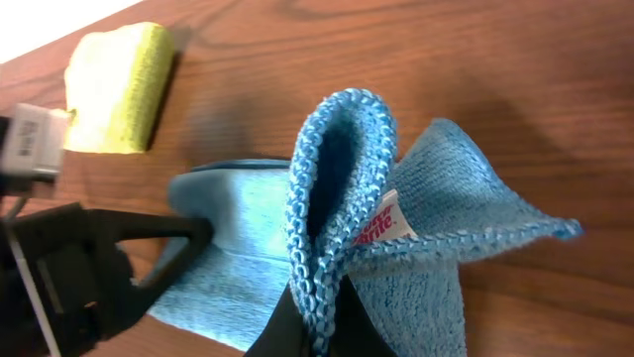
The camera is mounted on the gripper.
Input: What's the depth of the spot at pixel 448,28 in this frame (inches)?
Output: 8.1 inches.
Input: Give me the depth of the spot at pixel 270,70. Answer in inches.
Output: 10.5 inches.
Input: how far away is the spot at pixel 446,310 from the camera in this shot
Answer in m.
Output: 0.142 metres.
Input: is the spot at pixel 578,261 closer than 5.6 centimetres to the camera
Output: No.
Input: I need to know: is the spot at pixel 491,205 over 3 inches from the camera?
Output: Yes.
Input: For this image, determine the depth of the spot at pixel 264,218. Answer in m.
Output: 0.202 metres.
